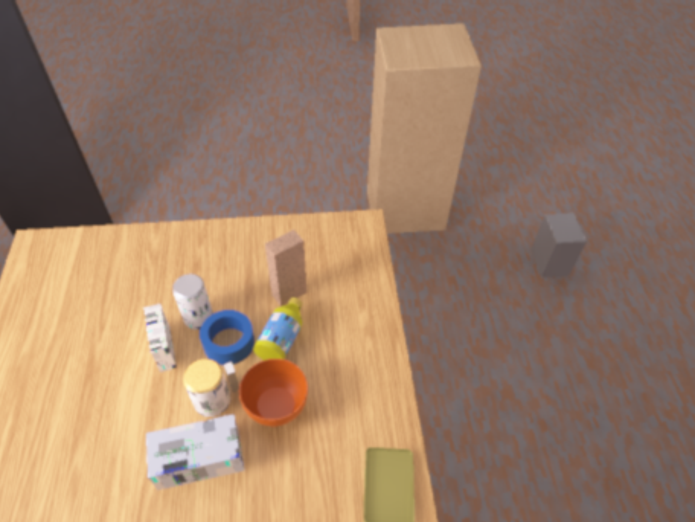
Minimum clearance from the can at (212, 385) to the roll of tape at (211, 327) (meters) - 0.047 m
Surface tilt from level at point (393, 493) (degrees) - 0°
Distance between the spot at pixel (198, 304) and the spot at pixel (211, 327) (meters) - 0.059 m
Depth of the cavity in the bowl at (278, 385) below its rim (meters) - 0.067 m
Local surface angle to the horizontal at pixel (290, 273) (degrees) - 90°
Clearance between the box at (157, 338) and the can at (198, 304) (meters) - 0.034 m
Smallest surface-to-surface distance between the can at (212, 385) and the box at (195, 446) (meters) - 0.036 m
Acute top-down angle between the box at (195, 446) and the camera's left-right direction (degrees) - 14°
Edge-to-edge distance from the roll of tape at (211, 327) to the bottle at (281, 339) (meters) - 0.014 m
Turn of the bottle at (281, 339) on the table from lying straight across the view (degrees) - 69°
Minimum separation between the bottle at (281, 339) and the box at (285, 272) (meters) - 0.018 m
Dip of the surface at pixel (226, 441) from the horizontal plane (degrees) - 0°
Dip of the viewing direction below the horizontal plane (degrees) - 50°
